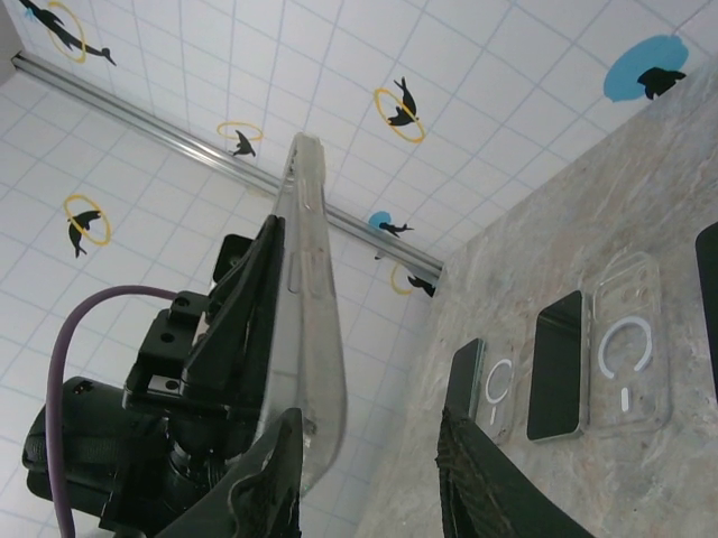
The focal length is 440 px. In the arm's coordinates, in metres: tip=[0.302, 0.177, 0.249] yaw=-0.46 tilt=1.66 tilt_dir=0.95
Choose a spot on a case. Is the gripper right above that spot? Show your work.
Case: pixel (309, 303)
Where the gripper would land: right of the picture
Offset right in the picture ~ 0.008 m (as if seen from straight overhead; perspective puts the point's pixel left of the landing spot)
Offset up in the picture ~ 0.034 m
Picture right, in the arm's axes = (cos(yaw), sin(yaw)) = (cos(-0.46), sin(-0.46)) = (0.896, -0.444)
Picture up, in the arm's axes = (-sin(yaw), cos(yaw)) = (0.444, 0.896)
Move = offset right * picture right + offset up * picture up = 0.008 * (0.896, -0.444) + 0.034 * (0.444, 0.896) = (0.022, 0.027) m
New position = tip + move = (0.302, 0.177) + (0.022, 0.027) = (0.324, 0.204) m
Distance to move = sqrt(0.022**2 + 0.027**2) = 0.035 m
Lined up (within 0.02 m)? 0.035 >= 0.02, so no
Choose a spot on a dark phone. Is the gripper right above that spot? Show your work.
Dark phone: pixel (558, 364)
Where the gripper would land: right of the picture
Offset right in the picture ~ -0.043 m
Offset up in the picture ~ 0.297 m
Picture right, in the arm's axes = (cos(yaw), sin(yaw)) = (cos(-0.46), sin(-0.46)) = (0.896, -0.444)
Picture up, in the arm's axes = (-sin(yaw), cos(yaw)) = (0.444, 0.896)
Move = offset right * picture right + offset up * picture up = -0.043 * (0.896, -0.444) + 0.297 * (0.444, 0.896) = (0.093, 0.285) m
New position = tip + move = (0.302, 0.177) + (0.093, 0.285) = (0.395, 0.462) m
Distance to move = sqrt(0.093**2 + 0.285**2) = 0.300 m
Lined up (within 0.02 m)? 0.300 >= 0.02, so no
